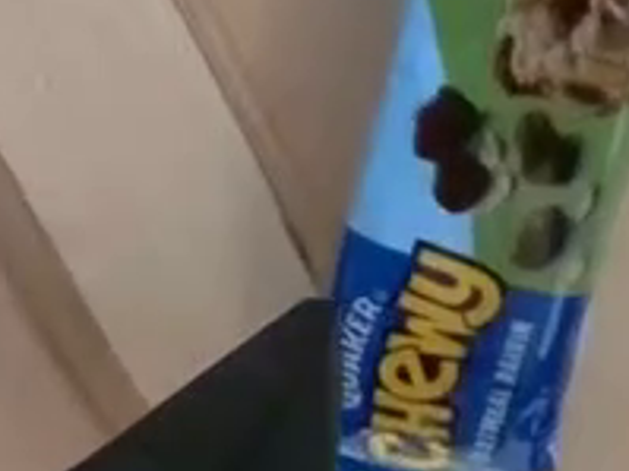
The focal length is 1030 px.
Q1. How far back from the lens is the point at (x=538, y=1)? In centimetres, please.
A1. 10.6 centimetres.

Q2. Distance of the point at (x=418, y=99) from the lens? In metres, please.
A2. 0.114 metres.

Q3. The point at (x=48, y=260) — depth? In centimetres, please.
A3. 16.4 centimetres.

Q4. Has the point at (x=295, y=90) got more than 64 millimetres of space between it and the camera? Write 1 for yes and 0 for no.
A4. 1

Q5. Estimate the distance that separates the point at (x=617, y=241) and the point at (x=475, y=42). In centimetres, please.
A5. 3.8 centimetres.

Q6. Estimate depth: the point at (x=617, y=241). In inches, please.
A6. 5.2 inches.

